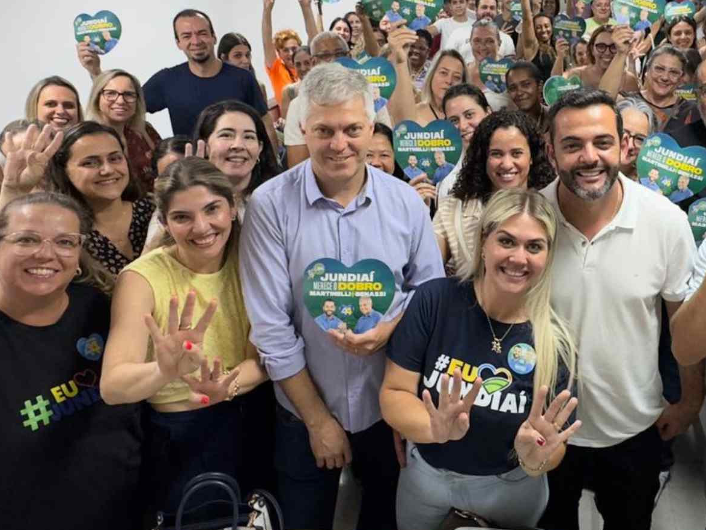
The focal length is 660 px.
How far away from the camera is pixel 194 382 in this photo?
1495 millimetres

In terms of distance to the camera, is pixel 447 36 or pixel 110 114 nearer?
pixel 110 114

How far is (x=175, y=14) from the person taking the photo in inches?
240

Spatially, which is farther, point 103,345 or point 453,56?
point 453,56

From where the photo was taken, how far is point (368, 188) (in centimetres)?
176

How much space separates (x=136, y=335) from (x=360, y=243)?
2.02ft

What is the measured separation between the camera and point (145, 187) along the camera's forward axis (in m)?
2.56

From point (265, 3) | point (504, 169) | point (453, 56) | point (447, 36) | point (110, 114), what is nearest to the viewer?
point (504, 169)

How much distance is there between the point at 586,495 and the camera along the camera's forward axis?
9.05 ft

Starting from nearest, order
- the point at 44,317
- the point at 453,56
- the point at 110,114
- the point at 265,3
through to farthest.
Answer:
1. the point at 44,317
2. the point at 110,114
3. the point at 453,56
4. the point at 265,3

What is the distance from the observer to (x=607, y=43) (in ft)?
13.2

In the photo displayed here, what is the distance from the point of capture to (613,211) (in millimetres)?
1756

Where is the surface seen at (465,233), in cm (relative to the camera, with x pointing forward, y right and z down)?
(225, 38, -11)

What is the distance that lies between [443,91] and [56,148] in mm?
2178

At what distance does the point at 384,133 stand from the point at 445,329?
4.21 feet

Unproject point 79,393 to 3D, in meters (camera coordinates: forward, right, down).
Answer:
(1.57, -0.66, 0.31)

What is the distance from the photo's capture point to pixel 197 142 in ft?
7.67

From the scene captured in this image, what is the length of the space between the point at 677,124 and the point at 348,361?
2.37 metres

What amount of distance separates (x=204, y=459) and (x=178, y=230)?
0.64 meters

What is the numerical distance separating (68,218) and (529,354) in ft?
3.84

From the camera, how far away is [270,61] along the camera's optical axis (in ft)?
17.0

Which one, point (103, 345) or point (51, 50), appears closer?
point (103, 345)

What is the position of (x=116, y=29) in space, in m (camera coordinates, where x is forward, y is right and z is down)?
(3.35, -1.23, -1.22)
